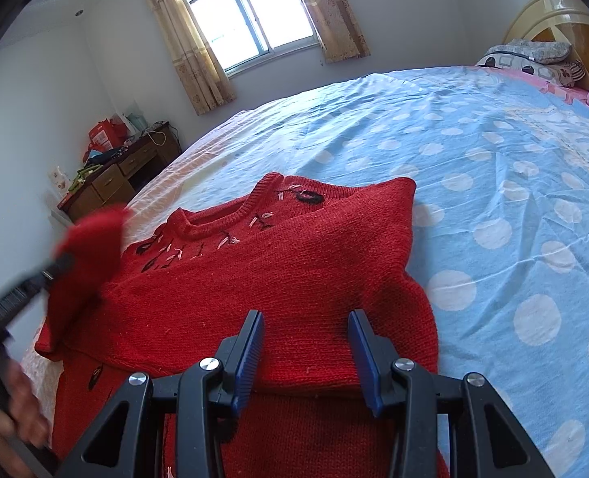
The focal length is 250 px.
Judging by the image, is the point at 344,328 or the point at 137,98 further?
the point at 137,98

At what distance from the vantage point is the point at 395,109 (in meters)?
0.40

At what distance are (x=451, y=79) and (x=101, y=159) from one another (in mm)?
2010

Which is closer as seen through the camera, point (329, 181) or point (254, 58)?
point (329, 181)

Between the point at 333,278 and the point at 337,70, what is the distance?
2073mm

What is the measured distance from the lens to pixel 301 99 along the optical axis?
2.845 ft

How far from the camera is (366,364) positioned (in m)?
0.08

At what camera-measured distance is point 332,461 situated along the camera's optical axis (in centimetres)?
7.0

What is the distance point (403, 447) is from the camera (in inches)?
1.56

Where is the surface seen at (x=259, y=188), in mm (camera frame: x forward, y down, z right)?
(272, -56, -39)

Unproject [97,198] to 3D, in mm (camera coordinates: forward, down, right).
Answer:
(1283, -291, -1326)

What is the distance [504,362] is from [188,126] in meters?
2.54

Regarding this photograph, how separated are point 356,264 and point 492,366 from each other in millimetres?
92

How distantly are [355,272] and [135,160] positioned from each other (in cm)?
208.2

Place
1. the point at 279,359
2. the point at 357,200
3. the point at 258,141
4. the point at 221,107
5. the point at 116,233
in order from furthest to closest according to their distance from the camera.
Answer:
1. the point at 221,107
2. the point at 258,141
3. the point at 116,233
4. the point at 357,200
5. the point at 279,359

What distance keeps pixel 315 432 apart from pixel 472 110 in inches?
18.30

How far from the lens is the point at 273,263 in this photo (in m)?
0.16

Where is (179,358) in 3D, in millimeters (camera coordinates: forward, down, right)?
(130, 72, -72)

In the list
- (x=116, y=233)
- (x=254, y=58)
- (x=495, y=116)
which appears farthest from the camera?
(x=254, y=58)

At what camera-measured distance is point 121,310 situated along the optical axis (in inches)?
7.28

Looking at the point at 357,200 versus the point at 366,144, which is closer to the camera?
the point at 357,200

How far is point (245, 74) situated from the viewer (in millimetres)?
1759

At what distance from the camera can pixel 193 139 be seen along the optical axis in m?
2.13
